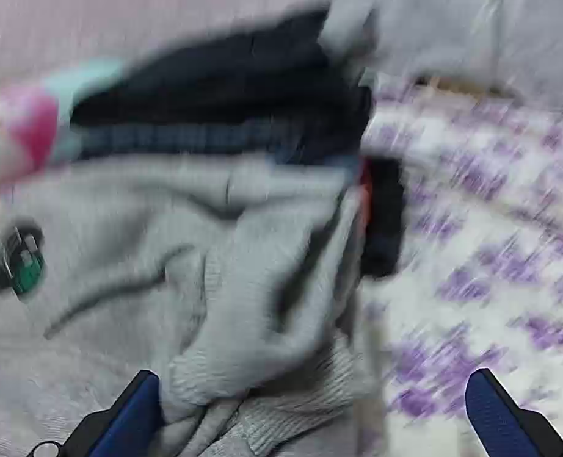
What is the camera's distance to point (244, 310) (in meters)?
0.102

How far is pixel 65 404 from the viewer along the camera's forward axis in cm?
9.0

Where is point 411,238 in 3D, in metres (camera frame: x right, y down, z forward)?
(0.112, 0.008, 0.310)

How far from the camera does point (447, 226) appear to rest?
0.329 m

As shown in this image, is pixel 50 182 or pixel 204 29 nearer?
pixel 50 182

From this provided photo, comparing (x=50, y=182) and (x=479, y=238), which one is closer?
(x=50, y=182)

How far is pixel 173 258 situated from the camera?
15.2 cm

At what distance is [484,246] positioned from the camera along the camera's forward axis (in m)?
0.300

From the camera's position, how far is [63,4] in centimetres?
57.7

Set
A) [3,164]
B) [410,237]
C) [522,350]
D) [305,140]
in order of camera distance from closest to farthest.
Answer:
1. [522,350]
2. [305,140]
3. [410,237]
4. [3,164]

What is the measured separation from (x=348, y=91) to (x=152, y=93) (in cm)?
14.2

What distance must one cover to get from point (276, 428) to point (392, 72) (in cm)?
53.5

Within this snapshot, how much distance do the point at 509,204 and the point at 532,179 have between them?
2.59 inches

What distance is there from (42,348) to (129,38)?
0.671m

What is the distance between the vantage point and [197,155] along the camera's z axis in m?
0.263

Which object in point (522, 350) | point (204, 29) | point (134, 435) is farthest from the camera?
point (204, 29)

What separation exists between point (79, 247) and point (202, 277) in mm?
62

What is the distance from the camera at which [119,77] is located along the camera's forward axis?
0.276 metres

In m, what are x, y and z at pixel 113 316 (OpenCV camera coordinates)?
(-0.065, 0.032, 0.131)

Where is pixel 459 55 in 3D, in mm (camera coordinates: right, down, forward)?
(257, -267, 476)

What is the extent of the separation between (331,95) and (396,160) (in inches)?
7.17

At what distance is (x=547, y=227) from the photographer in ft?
1.101

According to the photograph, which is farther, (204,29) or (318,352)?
(204,29)
